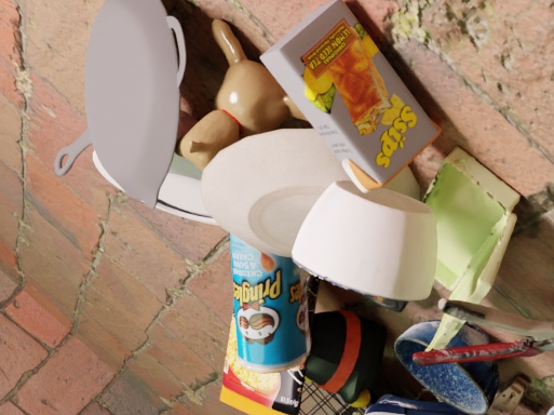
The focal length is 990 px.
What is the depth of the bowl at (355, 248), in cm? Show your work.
Edges: (301, 224), (436, 267)
Real size ~ 11.0 cm
Size in pixels = sqrt((436 - 301)**2 + (267 - 224)**2) = 142 px
Distance from the camera = focal length * real size / size in pixels = 990 * 11.0 / 142 = 76.7 cm
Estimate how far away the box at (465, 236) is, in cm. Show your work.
Edges: (493, 173), (429, 348)
Real size ~ 15.4 cm
Size in pixels = sqrt((493 - 429)**2 + (348 - 173)**2) = 186 px
Distance from the camera = focal length * real size / size in pixels = 990 * 15.4 / 186 = 82.0 cm
